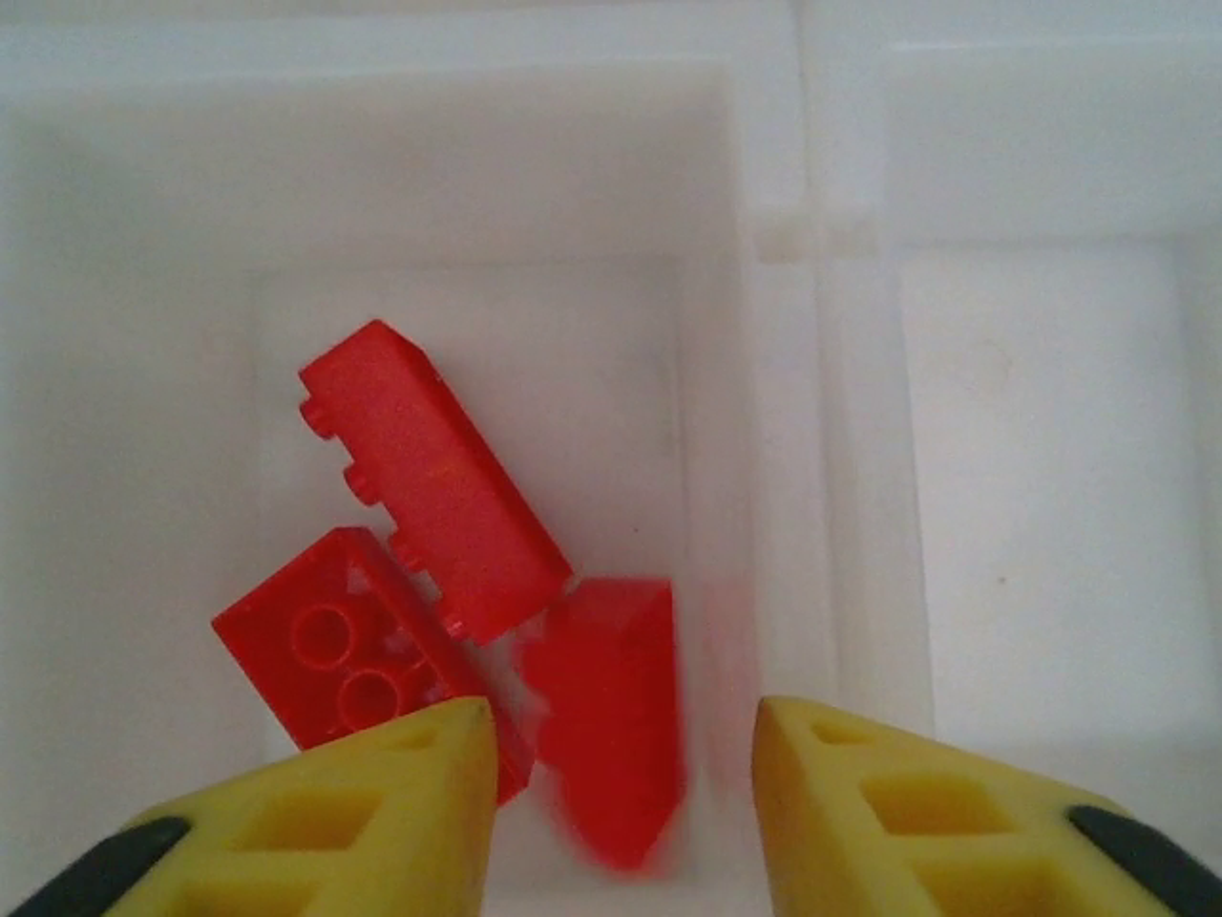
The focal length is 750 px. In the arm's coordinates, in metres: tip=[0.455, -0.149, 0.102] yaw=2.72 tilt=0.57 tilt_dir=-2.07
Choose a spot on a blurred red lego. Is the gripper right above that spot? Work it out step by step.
Blurred red lego: pixel (611, 736)
Spot straight below the gripper: (612, 671)
Offset right in the image ≈ 0.000 m
Offset up in the image ≈ -0.011 m
Image right, in the arm's axes = (cos(yaw), sin(yaw)) = (cos(2.72), sin(2.72)) = (-0.912, 0.409)
Image up, in the arm's axes = (-sin(yaw), cos(yaw)) = (-0.409, -0.912)
Move = offset right · image right + offset up · image up = 0.000 · (-0.912, 0.409) + (-0.011) · (-0.409, -0.912) = (0.004, 0.010) m
Target = tip + move = (0.455, -0.149) + (0.004, 0.010) = (0.459, -0.139) m
Length of the move = √(0.004² + 0.010²) = 0.011 m
Lined up (within 0.02 m)? 0.011 < 0.02, so yes
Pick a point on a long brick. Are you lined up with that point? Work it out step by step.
Long brick: pixel (430, 478)
Spot straight below the gripper: (612, 671)
Offset right in the image ≈ -0.034 m
Offset up in the image ≈ 0.036 m
Image right, in the arm's axes = (cos(yaw), sin(yaw)) = (cos(2.72), sin(2.72)) = (-0.912, 0.409)
Image up, in the arm's axes = (-sin(yaw), cos(yaw)) = (-0.409, -0.912)
Move = offset right · image right + offset up · image up = -0.034 · (-0.912, 0.409) + 0.036 · (-0.409, -0.912) = (0.016, -0.047) m
Target = tip + move = (0.455, -0.149) + (0.016, -0.047) = (0.471, -0.196) m
Length of the move = √(0.016² + (-0.047)²) = 0.050 m
Lined up (within 0.02 m)? 0.050 ≥ 0.02, so no
